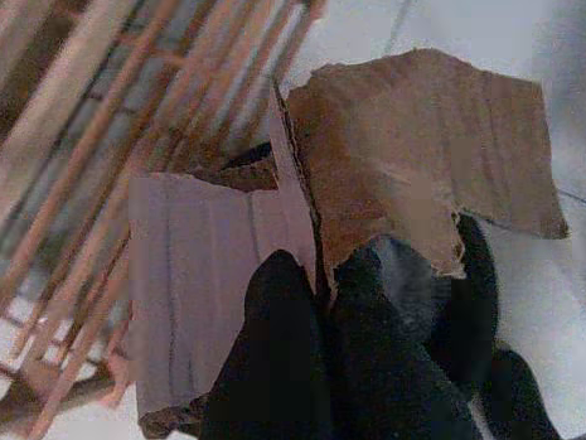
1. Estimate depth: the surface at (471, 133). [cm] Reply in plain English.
From the viewpoint of this photo, the surface at (471, 133) is 14.2 centimeters away.
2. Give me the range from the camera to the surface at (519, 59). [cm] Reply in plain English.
The camera is separated from the surface at (519, 59) by 70.0 centimeters.
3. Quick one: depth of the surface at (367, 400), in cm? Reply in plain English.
The surface at (367, 400) lies at roughly 6.1 centimeters from the camera.
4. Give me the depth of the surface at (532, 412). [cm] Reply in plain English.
In this image, the depth of the surface at (532, 412) is roughly 58.2 centimeters.
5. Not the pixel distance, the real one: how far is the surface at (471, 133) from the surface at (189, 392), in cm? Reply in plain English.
The distance of the surface at (471, 133) from the surface at (189, 392) is about 10.1 centimeters.
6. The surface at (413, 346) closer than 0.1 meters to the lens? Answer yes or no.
yes
